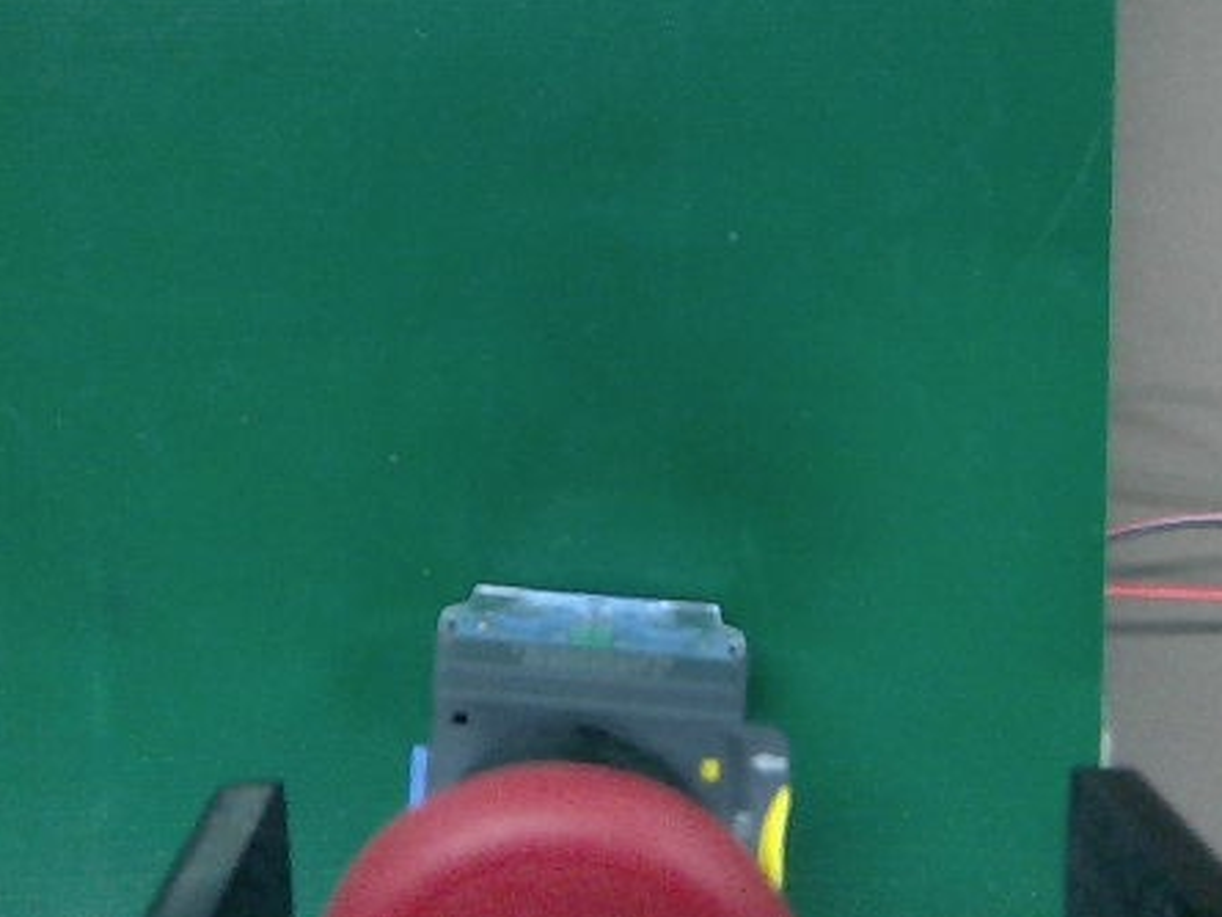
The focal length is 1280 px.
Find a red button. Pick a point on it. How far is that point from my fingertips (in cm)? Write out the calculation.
Where the fingertips would meet: at (669, 802), depth ~ 16.0 cm
Red button: at (549, 879), depth ~ 13.5 cm
Forward = object depth - fingertip depth = 13.5 - 16.0 = -2.5 cm
Right of the fingertips ~ -1.5 cm
Down from the fingertips ~ -0.1 cm
Straight-line distance = sqrt(forward**2 + right**2 + down**2) = sqrt((-2.5)**2 + (-1.5)**2 + (-0.1)**2) = 2.9 cm
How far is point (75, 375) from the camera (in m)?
0.165
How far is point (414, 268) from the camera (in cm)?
16.3
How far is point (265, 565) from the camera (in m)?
0.166
